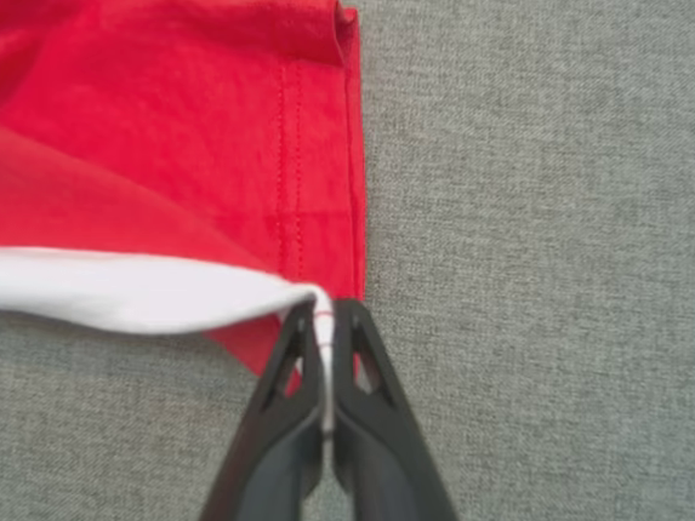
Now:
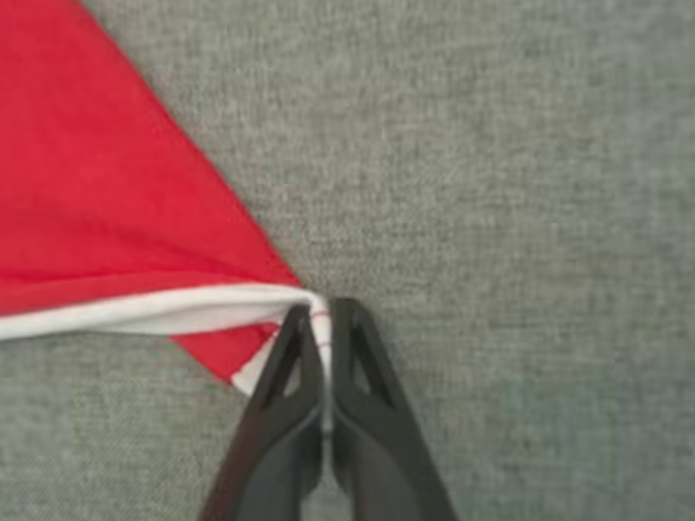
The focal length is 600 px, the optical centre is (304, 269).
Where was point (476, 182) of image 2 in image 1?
[421, 396]
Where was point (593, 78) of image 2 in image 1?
[496, 349]
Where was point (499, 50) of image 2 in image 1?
[446, 320]
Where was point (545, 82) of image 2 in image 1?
[469, 346]
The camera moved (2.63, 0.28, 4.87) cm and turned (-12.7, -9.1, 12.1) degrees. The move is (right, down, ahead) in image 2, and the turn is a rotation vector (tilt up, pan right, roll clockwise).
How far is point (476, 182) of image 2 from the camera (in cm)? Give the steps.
In image 1: (421, 396)
Lens distortion: small
Without the rotation = (421, 396) rotated by (12.7, 9.1, -12.1) degrees = (532, 226)
Parallax in x = 532 − 476 = 56 px
Pixels from centre = 532 − 304 = 228 px
Depth = (focal length × move right − pixels from centre × move ahead) / parallax = (600 × 2.63 − 228 × 4.87) / 56 = (1578 − 1110.36) / 56 = 467.64 / 56 = 8.4 cm
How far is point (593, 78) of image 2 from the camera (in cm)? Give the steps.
In image 1: (496, 349)
Lens distortion: small
Without the rotation = (496, 349) rotated by (12.7, 9.1, -12.1) degrees = (607, 161)
Parallax in y = 161 − 78 = 83 px
Pixels from centre = 161 − 269 = -108 px
Depth = (focal length × move down − pixels from centre × move ahead) / parallax = (600 × 0.28 − (-108) × 4.87) / 83 = (168 − (-525.96)) / 83 = 693.96 / 83 = 8.4 cm
